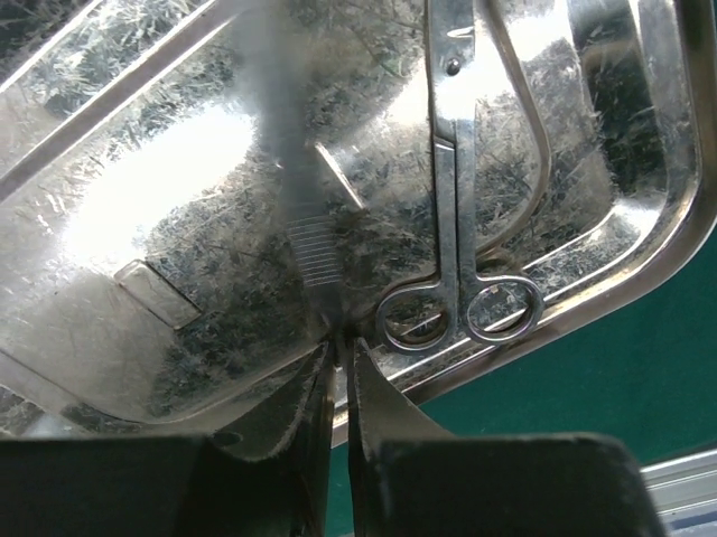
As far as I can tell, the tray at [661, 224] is 5 inches from the camera.
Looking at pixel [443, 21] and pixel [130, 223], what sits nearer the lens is pixel [443, 21].
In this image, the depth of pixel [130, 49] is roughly 4 inches.
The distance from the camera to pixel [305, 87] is 4 inches.
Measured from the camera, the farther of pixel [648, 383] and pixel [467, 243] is pixel [648, 383].
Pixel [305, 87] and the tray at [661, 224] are 4 inches apart.
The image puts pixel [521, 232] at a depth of 5 inches.
